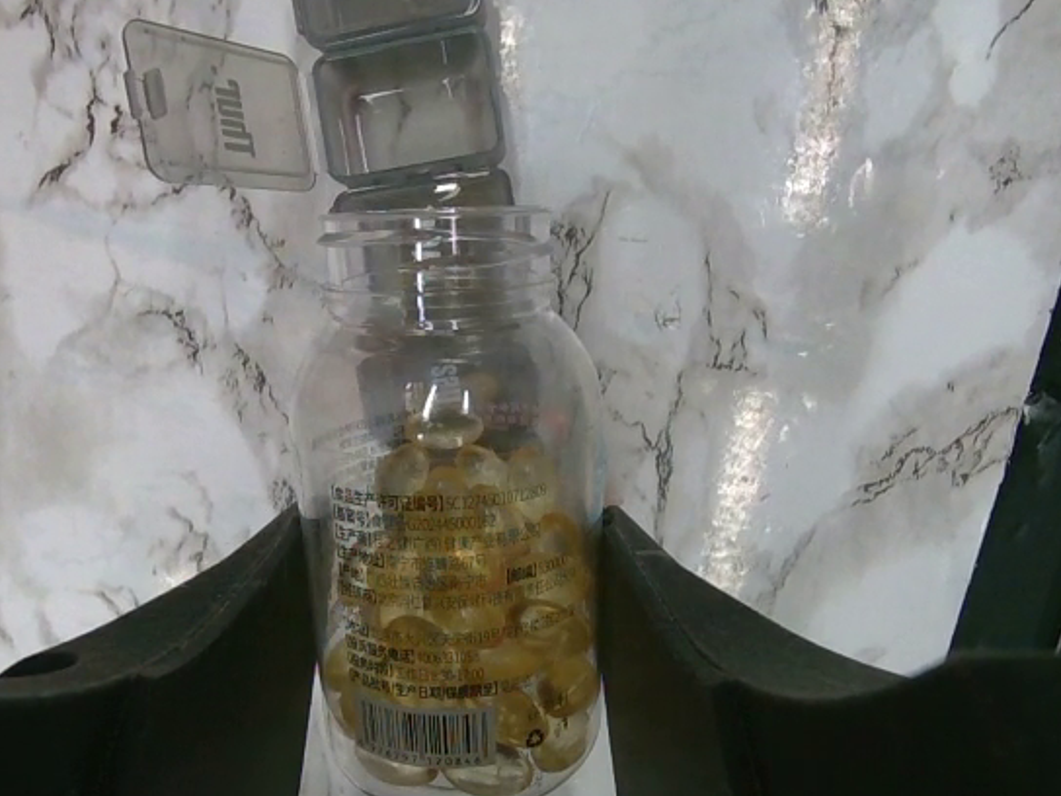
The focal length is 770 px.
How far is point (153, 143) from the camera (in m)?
0.13
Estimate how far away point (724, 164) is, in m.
0.18
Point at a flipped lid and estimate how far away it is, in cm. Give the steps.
Position in the image: (215, 104)
Edge pixels: (214, 181), (223, 41)
Apparent span = sqrt((223 - 214)**2 + (181 - 41)**2) = 140 px
Real span ~ 2.8 cm
Distance from the camera = focal length * real span / apparent span = 770 * 2.8 / 140 = 15.4 cm
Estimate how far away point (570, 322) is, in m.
0.18
